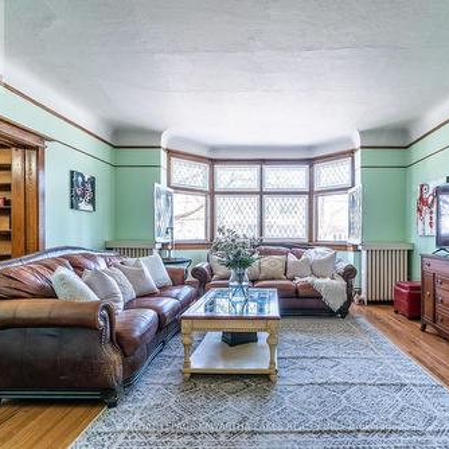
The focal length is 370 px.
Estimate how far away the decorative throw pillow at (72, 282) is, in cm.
250.2
